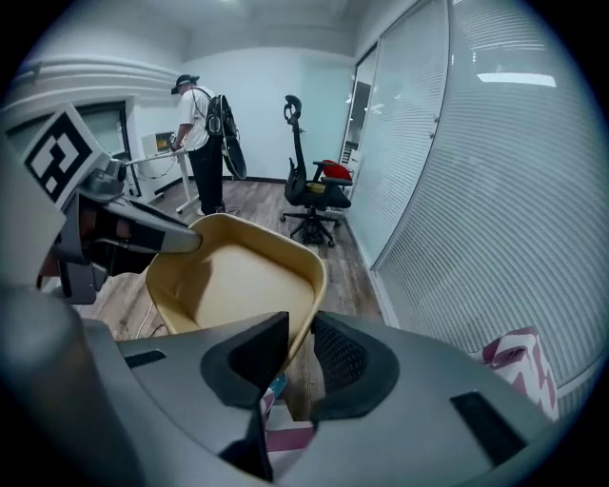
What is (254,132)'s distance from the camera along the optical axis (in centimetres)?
202.8

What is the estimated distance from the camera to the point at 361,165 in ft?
4.545

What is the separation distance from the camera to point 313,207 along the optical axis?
1.406 metres

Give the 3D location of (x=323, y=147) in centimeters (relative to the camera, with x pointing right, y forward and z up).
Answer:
(38.6, 219.6, 159.6)

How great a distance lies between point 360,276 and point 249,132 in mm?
2674

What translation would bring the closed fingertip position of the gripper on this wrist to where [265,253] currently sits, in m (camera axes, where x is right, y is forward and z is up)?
(-0.031, 0.050, 0.039)

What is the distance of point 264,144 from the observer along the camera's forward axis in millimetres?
2155

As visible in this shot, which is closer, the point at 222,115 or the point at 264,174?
the point at 222,115

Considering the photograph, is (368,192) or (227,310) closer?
(227,310)

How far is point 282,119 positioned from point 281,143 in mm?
396

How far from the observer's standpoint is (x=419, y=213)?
0.653m

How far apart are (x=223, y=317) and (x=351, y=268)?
1157 millimetres

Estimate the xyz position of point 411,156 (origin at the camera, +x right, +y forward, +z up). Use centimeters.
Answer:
(68.0, 67.6, 51.9)

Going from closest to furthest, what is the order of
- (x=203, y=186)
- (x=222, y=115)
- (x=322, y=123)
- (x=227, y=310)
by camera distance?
(x=227, y=310) < (x=222, y=115) < (x=203, y=186) < (x=322, y=123)

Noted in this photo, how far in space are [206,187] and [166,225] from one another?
5.356 ft

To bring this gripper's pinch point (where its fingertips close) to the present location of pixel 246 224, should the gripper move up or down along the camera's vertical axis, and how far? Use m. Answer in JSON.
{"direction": "up", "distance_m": 0.072}

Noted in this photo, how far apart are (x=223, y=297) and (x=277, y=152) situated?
267.6 centimetres

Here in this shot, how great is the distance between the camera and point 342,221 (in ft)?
5.690

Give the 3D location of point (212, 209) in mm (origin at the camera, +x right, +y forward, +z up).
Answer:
(-1023, 1507, 365)

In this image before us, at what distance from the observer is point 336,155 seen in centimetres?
226.8

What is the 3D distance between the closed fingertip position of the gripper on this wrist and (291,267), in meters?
0.049

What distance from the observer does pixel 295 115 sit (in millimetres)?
813

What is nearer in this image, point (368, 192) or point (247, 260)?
point (247, 260)

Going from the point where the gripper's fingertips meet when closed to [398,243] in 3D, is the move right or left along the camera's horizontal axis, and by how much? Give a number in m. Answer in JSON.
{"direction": "right", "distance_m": 0.636}

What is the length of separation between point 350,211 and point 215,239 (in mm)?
1646

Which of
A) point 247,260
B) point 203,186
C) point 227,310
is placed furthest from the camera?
point 203,186

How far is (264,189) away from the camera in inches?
91.01
